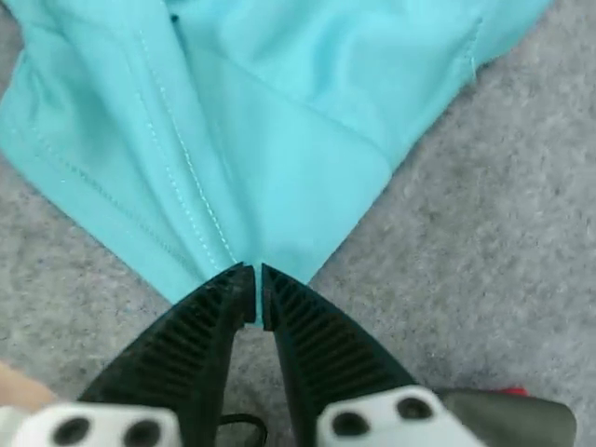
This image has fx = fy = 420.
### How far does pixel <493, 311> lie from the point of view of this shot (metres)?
0.240 metres

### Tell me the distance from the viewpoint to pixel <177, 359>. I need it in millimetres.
91 millimetres

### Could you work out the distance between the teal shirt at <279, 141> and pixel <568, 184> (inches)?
6.6 inches

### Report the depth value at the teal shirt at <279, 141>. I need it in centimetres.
17.4 centimetres

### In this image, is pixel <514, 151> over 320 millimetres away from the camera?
No

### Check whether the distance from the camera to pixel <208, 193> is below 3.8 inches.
No

